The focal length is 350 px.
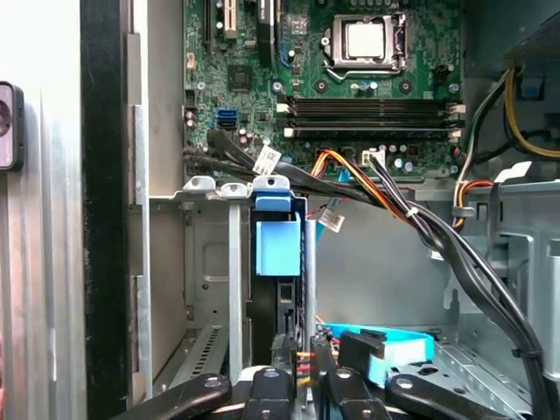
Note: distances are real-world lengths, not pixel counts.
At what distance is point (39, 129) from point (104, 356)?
0.861 ft

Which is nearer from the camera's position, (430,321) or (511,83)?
(511,83)

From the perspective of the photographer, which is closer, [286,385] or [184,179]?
[286,385]

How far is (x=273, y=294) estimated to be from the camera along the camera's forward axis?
171 mm

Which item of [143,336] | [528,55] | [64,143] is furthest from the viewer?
[64,143]

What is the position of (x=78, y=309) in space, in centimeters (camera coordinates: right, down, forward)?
(-18.9, 8.9, 32.2)

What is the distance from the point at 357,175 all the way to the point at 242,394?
7.31 inches

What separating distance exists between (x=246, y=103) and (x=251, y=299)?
0.191 metres

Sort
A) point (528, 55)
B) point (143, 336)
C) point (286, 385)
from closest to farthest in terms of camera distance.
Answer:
point (286, 385) < point (143, 336) < point (528, 55)

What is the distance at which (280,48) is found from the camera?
0.286 m

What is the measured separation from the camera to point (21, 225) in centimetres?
31.7

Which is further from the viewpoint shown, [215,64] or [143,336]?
[215,64]

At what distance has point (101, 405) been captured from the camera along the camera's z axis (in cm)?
14.9

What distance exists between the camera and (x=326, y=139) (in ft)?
0.985

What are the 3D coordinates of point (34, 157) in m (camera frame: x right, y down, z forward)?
(-0.227, -0.053, 0.316)

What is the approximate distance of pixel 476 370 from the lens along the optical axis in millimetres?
256

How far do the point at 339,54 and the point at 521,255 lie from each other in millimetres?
237

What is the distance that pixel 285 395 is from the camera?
0.098 metres

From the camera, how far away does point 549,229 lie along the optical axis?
0.681 ft

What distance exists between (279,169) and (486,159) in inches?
8.14

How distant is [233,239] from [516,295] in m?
0.277

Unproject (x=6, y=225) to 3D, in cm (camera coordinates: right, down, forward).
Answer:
(-25.4, 1.0, 31.7)

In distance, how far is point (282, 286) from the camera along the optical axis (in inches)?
6.73
